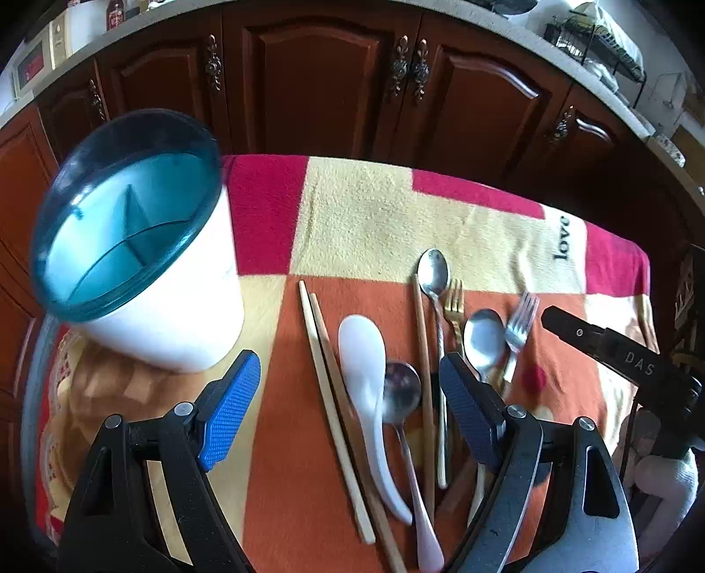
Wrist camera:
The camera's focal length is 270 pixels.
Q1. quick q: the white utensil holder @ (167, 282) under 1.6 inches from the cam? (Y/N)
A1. N

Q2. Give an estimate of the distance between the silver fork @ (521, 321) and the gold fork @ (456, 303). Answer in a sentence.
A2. Between the silver fork @ (521, 321) and the gold fork @ (456, 303), the distance is 2.9 inches.

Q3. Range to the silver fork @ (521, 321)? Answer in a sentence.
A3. The distance from the camera to the silver fork @ (521, 321) comes out to 8.6 inches.

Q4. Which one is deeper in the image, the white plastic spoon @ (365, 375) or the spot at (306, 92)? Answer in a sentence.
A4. Of the spot at (306, 92) and the white plastic spoon @ (365, 375), the one with the larger depth is the spot at (306, 92).

